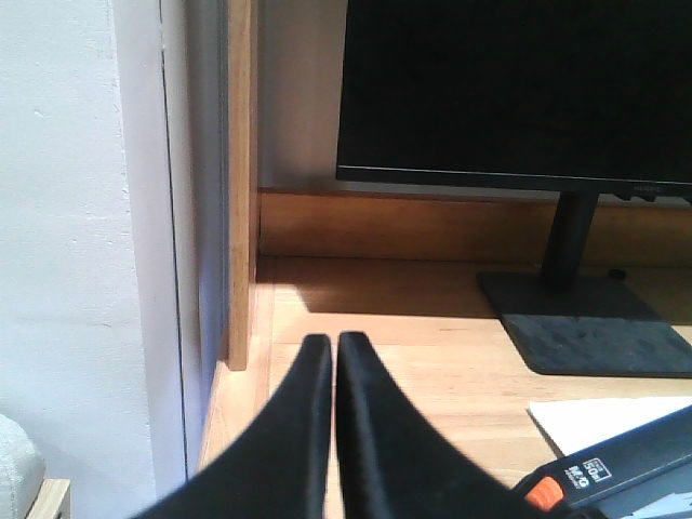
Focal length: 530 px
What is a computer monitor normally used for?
A computer monitor is normally used for displaying images and text from a computer.

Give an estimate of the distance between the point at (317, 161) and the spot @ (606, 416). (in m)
0.395 m

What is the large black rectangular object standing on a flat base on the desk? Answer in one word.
Monitor

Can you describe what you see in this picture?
A black monitor stands on a light wooden desk beside a pale wall, with a dark object marked 'M&G' and '50' and a white sheet-like item at the lower right, and your dark gripper fingers at the bottom.

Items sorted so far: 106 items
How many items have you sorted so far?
I have sorted 106 items so far.

